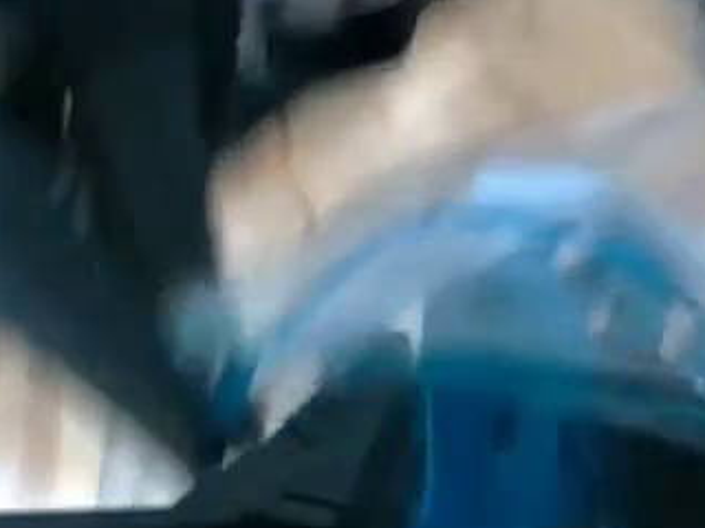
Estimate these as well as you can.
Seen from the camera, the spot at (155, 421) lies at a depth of 9cm.
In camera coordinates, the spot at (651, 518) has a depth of 8cm.
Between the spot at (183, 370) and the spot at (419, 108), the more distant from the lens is the spot at (419, 108).
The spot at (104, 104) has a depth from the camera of 10cm.
